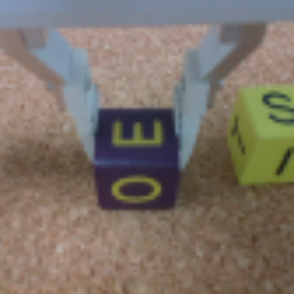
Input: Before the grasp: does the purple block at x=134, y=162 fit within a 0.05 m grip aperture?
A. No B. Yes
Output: B
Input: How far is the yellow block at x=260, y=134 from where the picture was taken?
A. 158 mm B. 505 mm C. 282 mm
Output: A
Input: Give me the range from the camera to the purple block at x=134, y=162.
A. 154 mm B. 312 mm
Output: A
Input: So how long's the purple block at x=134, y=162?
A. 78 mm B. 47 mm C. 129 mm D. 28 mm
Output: B
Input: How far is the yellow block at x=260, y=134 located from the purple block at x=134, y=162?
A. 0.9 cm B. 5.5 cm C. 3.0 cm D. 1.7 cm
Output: B
